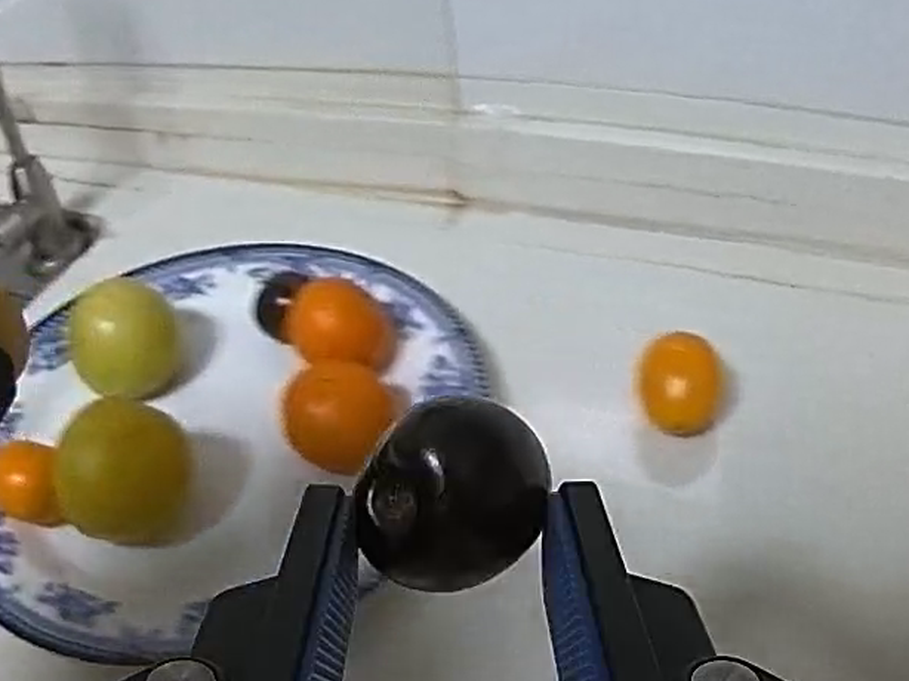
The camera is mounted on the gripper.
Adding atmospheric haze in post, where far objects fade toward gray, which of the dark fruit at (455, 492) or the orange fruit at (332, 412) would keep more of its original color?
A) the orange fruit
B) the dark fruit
B
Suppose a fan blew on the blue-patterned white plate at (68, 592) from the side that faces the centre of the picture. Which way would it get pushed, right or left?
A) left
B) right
A
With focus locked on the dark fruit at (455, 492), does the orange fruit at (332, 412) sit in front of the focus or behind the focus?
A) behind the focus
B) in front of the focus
A
